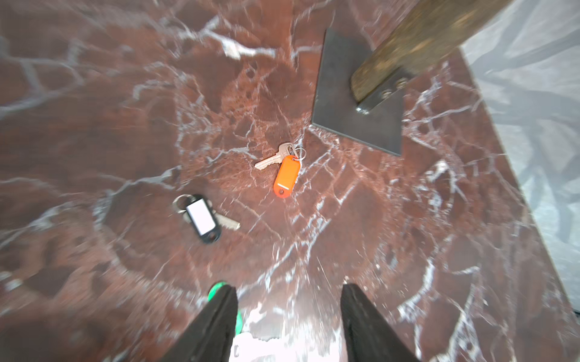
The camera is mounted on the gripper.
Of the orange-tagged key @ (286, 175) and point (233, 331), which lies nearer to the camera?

Point (233, 331).

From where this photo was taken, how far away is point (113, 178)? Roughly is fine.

About 19 cm.

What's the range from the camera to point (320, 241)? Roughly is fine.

About 24 cm.

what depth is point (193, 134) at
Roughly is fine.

About 21 cm.

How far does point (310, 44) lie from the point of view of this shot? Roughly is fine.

About 28 cm.

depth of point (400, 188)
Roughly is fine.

About 29 cm.

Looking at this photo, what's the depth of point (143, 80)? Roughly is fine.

About 21 cm.

